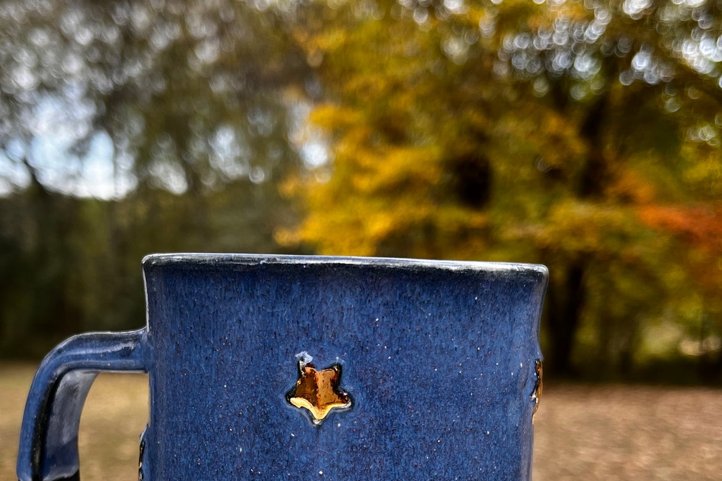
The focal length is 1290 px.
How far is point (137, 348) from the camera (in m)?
0.283
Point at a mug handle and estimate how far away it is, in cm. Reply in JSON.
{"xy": [63, 479], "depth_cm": 30.4}
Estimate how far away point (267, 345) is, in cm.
25.8
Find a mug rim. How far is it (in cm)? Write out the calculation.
Position in the image: (339, 261)
Opposite edges: (144, 258), (547, 268)
Span in the image = √((547 − 144)² + (268 − 258)²) = 403 px
True span ≈ 7.9 cm
Distance = focal length × true span / span in the image = 1290 × 7.9 / 403 = 25.3 cm
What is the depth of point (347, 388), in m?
0.255
